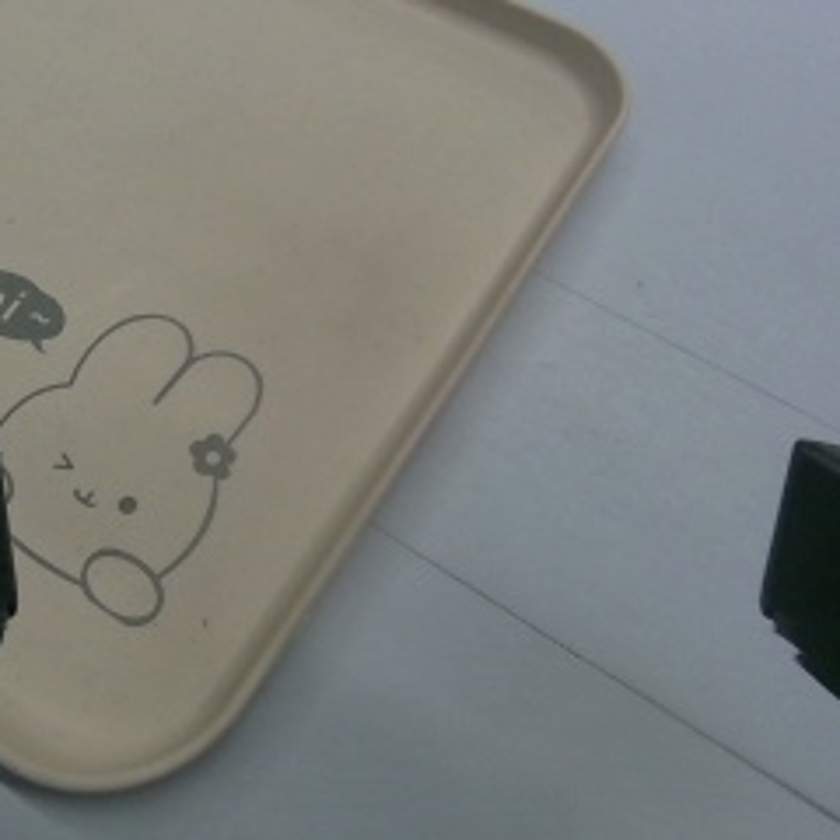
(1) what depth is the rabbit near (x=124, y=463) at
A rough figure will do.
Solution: Around 7in
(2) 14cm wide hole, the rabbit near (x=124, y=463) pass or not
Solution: Yes
